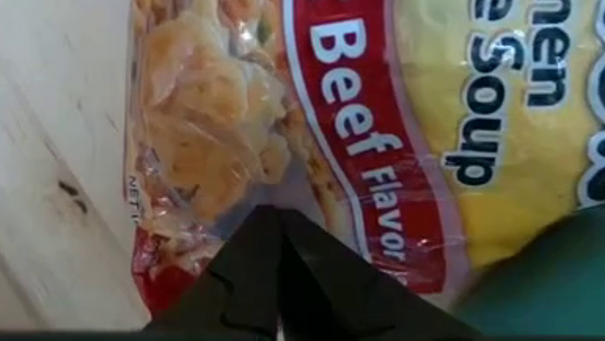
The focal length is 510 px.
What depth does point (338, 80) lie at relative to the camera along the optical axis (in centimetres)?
8.9

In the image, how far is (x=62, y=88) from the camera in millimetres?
123

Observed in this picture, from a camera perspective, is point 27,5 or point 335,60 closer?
point 335,60

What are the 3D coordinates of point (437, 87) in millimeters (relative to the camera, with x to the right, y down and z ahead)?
(22, -14, 89)

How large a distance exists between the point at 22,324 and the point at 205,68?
0.085 meters

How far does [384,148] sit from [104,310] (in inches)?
3.25

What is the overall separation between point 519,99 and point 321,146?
34mm

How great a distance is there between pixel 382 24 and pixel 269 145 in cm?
2.9

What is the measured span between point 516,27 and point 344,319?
5.5 centimetres

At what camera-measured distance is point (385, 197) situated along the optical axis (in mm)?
100

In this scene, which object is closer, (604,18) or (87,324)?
(604,18)

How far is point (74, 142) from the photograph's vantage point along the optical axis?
124 mm

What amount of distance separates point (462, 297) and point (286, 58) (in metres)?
0.083

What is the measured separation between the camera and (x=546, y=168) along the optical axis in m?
0.097

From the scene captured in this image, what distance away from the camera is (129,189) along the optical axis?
10.6cm

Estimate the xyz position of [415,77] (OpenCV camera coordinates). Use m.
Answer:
(0.019, -0.016, 0.088)

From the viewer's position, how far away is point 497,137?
9.3 centimetres

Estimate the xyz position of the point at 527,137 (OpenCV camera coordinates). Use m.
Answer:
(0.038, -0.006, 0.093)

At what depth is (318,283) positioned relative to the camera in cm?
7.4

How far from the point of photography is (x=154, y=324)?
0.060 m

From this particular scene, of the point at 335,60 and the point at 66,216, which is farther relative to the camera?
the point at 66,216
